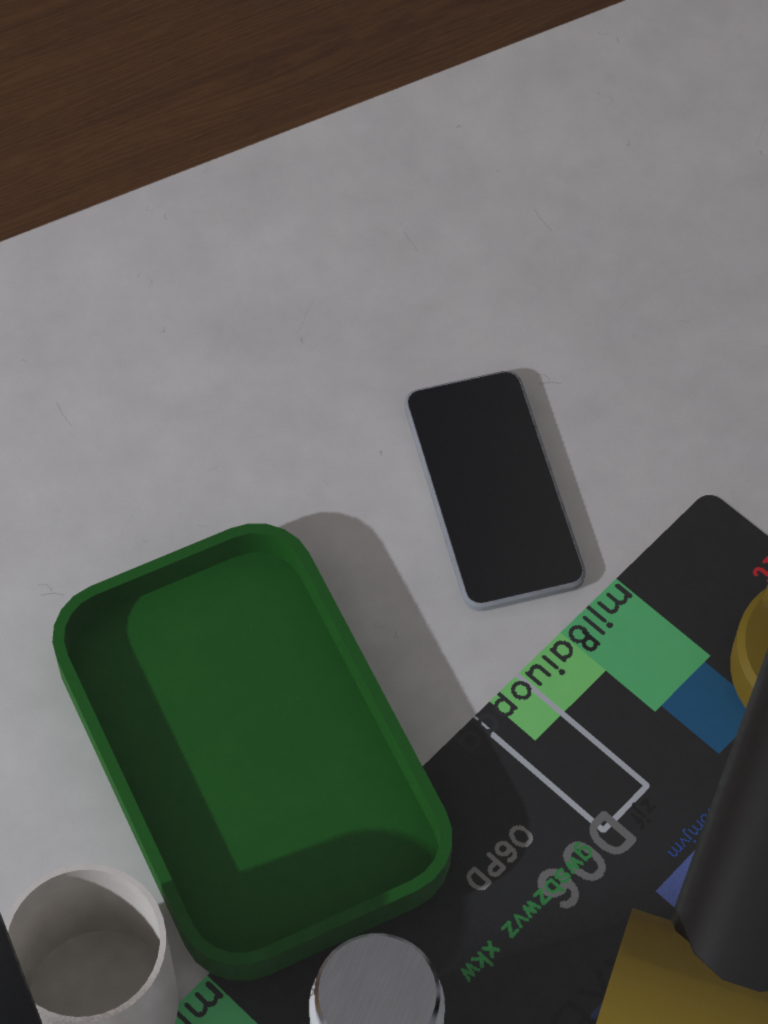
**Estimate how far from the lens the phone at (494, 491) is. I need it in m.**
1.41 m

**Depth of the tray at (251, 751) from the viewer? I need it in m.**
1.33 m

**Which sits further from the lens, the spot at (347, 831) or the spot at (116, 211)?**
the spot at (116, 211)

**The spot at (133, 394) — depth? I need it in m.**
1.45 m

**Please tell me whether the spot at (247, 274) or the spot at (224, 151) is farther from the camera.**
the spot at (224, 151)

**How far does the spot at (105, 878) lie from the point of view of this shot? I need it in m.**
1.21 m

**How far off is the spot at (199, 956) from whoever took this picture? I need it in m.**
1.26 m

